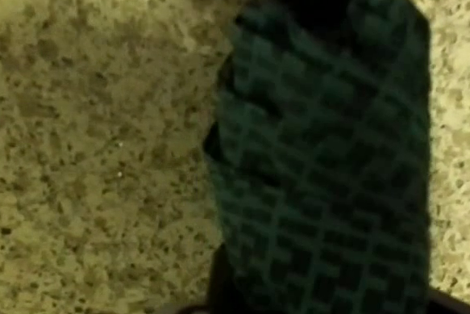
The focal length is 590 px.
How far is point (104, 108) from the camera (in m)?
0.201
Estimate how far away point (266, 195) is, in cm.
13.3
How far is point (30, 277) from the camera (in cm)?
20.3
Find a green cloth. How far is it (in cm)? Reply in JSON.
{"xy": [317, 144], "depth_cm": 12.6}
